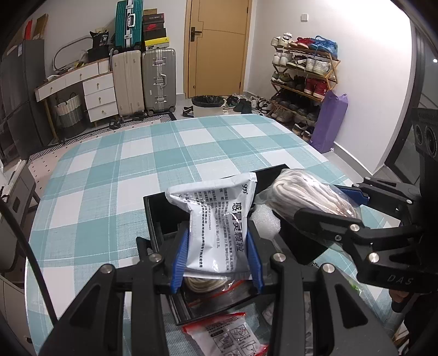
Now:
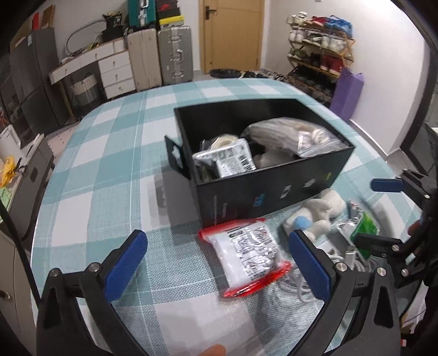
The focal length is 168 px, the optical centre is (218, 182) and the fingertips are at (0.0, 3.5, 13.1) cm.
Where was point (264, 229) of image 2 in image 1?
[243, 327]
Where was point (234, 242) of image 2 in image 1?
[215, 340]
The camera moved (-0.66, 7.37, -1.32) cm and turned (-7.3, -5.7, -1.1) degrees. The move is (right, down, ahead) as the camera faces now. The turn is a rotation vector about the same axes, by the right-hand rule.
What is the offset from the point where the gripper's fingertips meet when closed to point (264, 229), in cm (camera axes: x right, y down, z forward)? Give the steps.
Match in image 1: (243, 327)
Lens distortion: too large to triangulate
Depth ≈ 13.2 cm
Right of the camera ≈ 3.8 cm
Down from the camera ≈ 3.9 cm
From the fingertips = (right, down, depth) - fingertips = (3.8, 3.9, 13.2) - (0.0, 3.5, 13.1) = (3.8, 0.4, 0.1) cm
Between the fingers? maybe
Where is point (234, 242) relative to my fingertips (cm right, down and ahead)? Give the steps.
Match in image 1: (215, 340)
Lens distortion: too large to triangulate
Depth ≈ 12.5 cm
Right of the camera ≈ 1.2 cm
Down from the camera ≈ 4.7 cm
From the fingertips = (right, down, depth) - fingertips = (1.2, 4.7, 12.5) - (0.0, 3.5, 13.1) = (1.2, 1.2, -0.6) cm
Between the fingers? maybe
